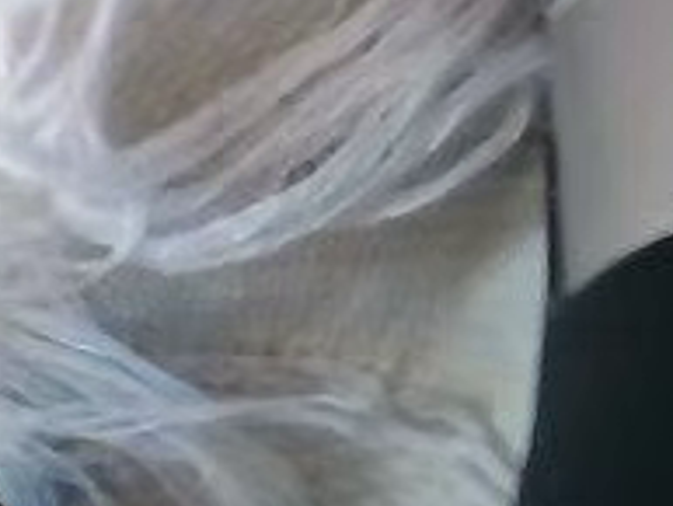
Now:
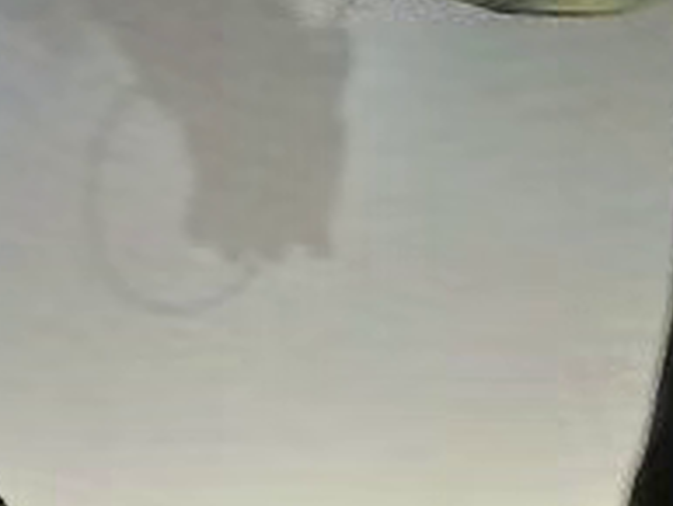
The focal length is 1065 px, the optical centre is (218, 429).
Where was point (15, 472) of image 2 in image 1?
out of view
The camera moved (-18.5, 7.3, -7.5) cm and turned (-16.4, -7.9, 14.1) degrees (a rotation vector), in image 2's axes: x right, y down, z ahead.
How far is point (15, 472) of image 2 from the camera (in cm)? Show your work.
Match in image 1: out of view, so can't triangulate
Depth: about 64.6 cm
